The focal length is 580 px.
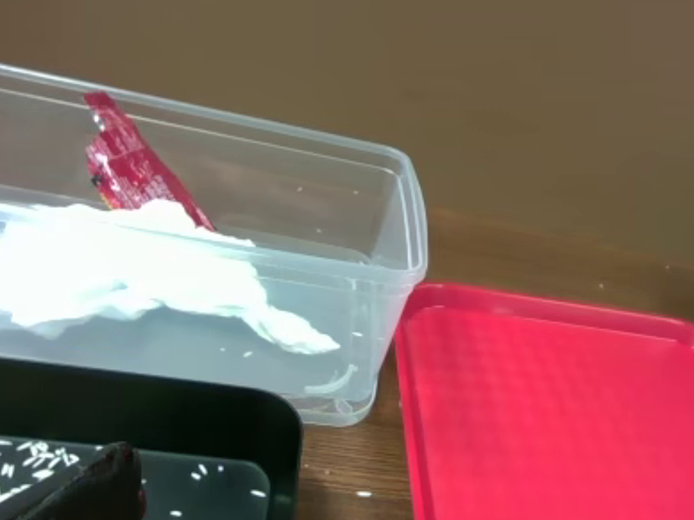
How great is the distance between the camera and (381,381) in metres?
0.369

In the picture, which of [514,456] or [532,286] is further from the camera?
[532,286]

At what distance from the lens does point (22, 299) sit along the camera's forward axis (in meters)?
0.306

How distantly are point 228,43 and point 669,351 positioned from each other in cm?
48.1

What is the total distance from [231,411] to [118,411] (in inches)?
2.01

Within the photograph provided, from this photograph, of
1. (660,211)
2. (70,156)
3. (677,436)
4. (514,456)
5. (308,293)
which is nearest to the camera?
(308,293)

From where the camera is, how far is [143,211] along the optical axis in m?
0.392

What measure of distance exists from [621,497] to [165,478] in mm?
245

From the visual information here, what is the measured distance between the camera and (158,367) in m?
0.335

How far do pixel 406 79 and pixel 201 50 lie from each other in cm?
19.3

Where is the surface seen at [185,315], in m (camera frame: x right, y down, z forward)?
(-0.083, 0.029, 0.319)

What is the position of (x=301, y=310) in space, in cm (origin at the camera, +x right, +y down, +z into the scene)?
(-2.2, 2.6, 30.2)

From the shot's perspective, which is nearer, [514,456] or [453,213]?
[514,456]

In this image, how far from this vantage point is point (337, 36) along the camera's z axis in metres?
0.548

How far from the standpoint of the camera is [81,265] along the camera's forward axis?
29.0cm

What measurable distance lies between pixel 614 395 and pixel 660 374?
6.3cm

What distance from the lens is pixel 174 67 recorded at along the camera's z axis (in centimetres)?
57.6

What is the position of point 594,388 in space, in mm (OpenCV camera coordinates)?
(176, 92, 391)

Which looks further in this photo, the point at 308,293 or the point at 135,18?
the point at 135,18

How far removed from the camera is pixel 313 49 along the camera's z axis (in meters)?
0.556

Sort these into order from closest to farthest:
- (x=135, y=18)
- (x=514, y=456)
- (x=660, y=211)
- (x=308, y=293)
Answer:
(x=308, y=293) < (x=514, y=456) < (x=135, y=18) < (x=660, y=211)

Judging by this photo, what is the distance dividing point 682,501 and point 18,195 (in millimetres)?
497

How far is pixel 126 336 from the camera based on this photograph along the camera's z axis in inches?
12.79
